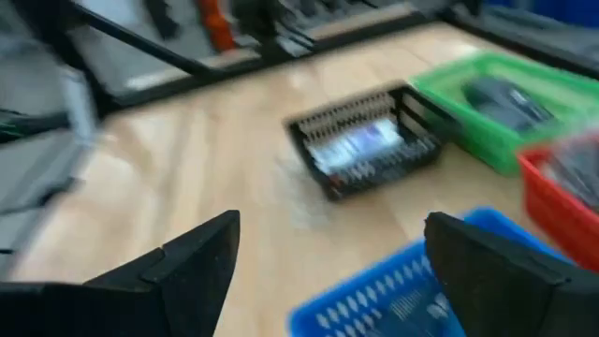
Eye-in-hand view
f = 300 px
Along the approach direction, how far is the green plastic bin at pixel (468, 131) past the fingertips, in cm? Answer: 20.7 cm
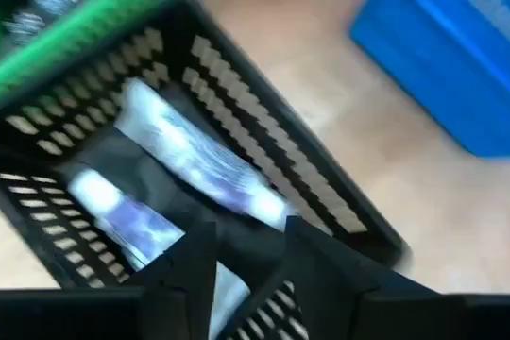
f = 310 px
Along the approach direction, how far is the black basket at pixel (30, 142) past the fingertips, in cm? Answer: 3.8 cm
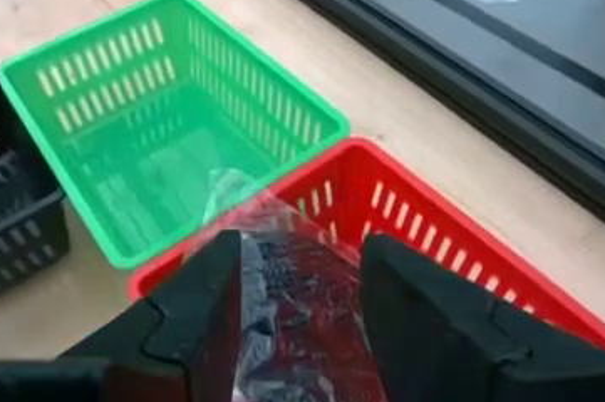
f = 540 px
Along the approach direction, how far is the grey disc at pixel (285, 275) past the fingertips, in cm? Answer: 6.6 cm
